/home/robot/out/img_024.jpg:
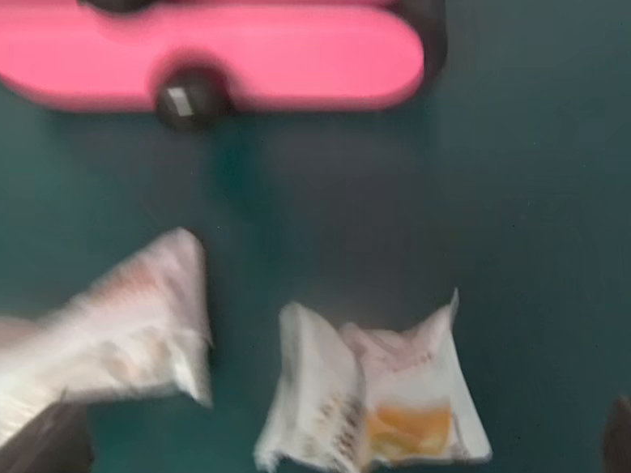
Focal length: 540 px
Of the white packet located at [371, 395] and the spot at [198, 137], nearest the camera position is the white packet located at [371, 395].
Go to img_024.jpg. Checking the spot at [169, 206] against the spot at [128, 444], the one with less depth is the spot at [128, 444].
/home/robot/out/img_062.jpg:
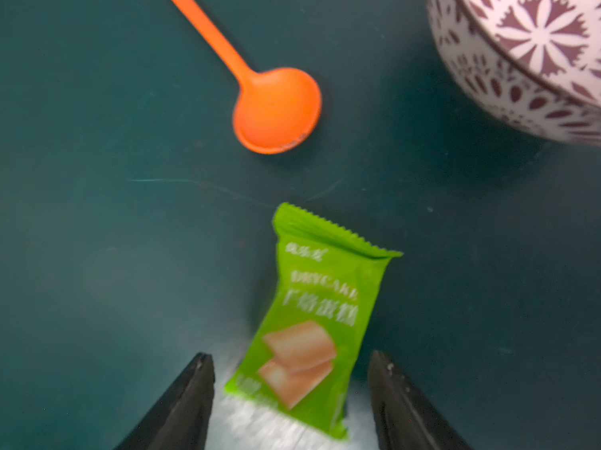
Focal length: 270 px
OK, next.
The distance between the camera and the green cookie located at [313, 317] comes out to 0.105 m.
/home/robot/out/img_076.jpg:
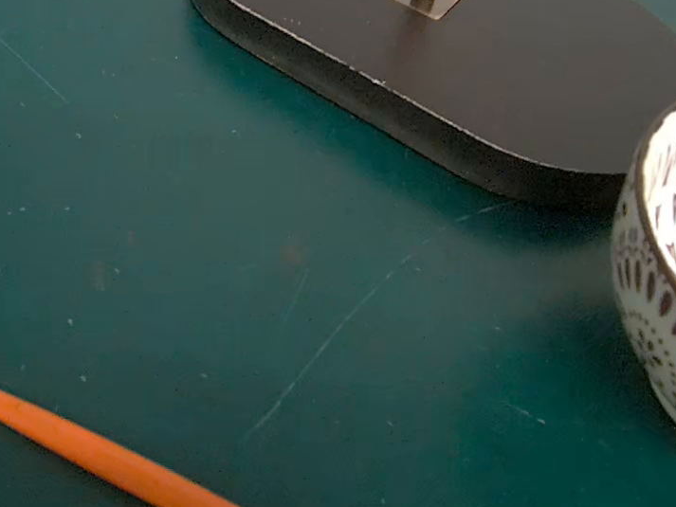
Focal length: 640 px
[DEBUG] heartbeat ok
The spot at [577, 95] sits 0.253 m from the camera.
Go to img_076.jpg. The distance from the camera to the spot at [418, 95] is 0.238 m.
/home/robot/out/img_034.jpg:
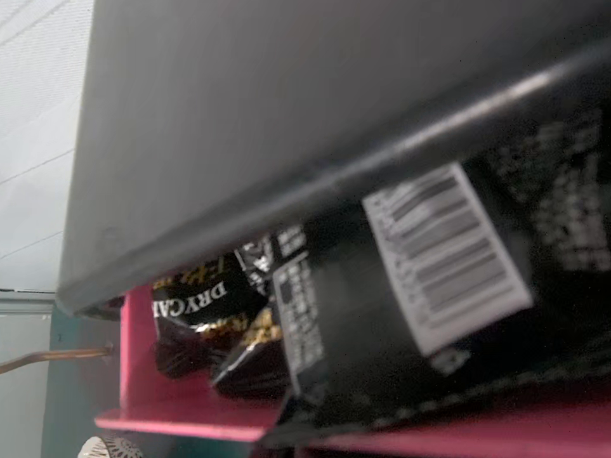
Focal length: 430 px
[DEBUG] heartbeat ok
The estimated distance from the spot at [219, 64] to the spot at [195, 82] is 0.009 m.
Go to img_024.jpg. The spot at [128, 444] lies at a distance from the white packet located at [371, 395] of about 0.089 m.
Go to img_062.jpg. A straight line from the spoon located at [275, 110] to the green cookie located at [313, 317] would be 0.089 m long.
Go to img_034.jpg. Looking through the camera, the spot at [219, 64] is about 0.078 m away.
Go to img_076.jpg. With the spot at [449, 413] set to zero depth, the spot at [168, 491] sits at -0.034 m.
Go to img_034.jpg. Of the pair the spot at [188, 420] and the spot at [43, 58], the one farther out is the spot at [43, 58].
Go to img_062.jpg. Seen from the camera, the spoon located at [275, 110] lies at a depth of 0.127 m.
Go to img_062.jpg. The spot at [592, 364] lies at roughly 0.118 m from the camera.
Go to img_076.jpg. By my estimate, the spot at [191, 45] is 0.257 m from the camera.
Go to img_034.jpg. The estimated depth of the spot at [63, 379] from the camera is 0.692 m.
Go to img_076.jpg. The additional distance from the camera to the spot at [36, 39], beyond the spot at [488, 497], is 0.066 m.
